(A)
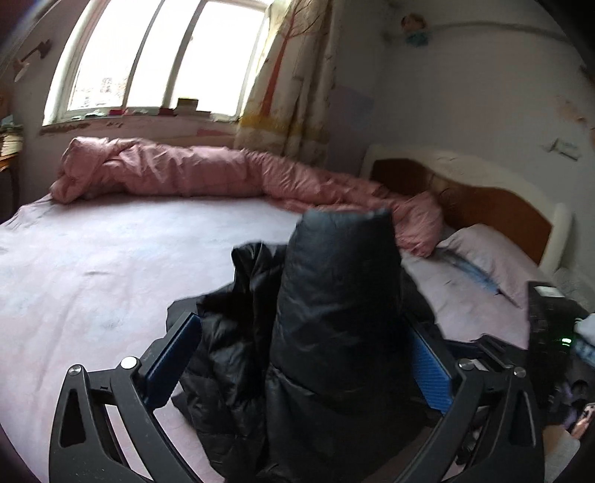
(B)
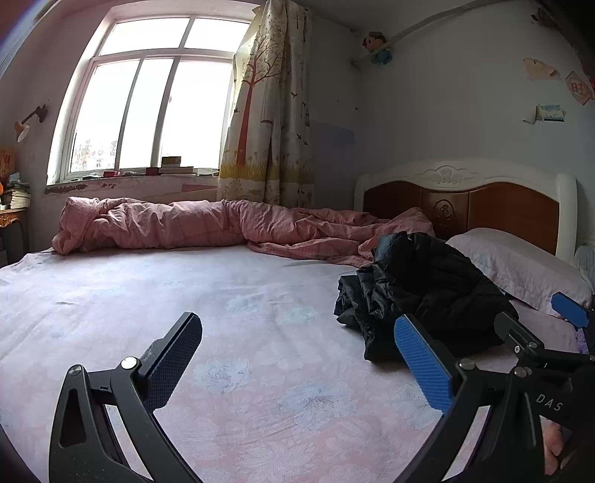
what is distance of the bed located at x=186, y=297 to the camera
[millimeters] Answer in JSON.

{"estimate_mm": 446}

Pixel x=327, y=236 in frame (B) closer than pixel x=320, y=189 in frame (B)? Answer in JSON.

{"estimate": true}

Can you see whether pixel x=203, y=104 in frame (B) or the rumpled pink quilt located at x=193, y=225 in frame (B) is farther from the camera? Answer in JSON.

{"estimate": "pixel x=203, y=104 in frame (B)"}

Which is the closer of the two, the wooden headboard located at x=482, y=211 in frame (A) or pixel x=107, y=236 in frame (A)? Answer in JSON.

{"estimate": "pixel x=107, y=236 in frame (A)"}

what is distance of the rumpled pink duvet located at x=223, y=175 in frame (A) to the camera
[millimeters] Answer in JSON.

{"estimate_mm": 880}

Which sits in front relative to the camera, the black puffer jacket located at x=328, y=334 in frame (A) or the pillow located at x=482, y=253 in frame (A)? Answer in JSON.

{"estimate": "black puffer jacket"}

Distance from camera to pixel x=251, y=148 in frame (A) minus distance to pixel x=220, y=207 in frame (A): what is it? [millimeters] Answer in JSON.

{"estimate_mm": 312}

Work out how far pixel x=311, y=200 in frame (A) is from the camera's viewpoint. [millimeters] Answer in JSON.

{"estimate_mm": 923}

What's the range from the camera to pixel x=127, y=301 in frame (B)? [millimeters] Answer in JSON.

{"estimate_mm": 371}

